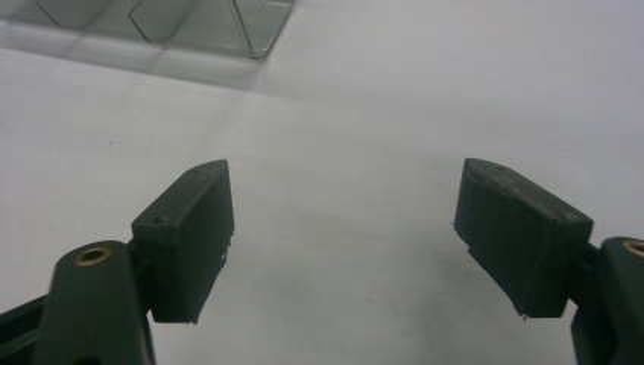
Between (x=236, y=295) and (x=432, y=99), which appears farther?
(x=432, y=99)

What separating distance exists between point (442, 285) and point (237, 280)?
0.238 feet

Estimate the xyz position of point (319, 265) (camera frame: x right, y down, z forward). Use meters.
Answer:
(-0.001, 0.030, 0.120)

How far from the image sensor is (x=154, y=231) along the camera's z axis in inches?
2.55

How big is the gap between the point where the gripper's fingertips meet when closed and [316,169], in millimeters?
30

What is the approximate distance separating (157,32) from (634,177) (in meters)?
0.217

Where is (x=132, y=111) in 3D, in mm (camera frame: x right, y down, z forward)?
(-94, -35, 164)

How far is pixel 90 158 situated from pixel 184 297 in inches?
4.81

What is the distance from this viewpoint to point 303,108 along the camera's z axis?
0.154 metres

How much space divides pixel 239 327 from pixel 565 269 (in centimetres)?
9.6

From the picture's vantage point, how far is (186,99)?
0.538 ft

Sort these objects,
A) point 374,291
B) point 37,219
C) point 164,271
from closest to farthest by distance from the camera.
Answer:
point 164,271 < point 374,291 < point 37,219

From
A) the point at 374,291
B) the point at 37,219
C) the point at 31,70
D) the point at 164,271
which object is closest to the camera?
the point at 164,271

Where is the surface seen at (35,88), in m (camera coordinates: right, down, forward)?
(-0.156, -0.051, 0.179)

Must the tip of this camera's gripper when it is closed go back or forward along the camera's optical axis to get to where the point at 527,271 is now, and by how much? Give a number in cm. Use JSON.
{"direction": "back", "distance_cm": 4.1}

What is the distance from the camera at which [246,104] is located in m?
0.159

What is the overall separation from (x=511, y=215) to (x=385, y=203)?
56mm

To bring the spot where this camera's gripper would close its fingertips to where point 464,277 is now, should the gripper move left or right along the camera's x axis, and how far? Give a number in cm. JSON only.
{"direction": "right", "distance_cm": 4.0}

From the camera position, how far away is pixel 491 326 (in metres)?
0.105

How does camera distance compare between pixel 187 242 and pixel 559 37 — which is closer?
pixel 187 242

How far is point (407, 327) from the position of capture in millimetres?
108

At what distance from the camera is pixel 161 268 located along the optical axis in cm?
6.6

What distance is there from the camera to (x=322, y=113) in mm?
151

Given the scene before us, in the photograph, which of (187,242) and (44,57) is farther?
(44,57)

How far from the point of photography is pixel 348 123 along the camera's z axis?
0.484ft

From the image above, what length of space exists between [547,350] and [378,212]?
0.068 m

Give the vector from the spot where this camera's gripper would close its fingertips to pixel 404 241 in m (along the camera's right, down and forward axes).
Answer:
(0.022, 0.015, 0.009)
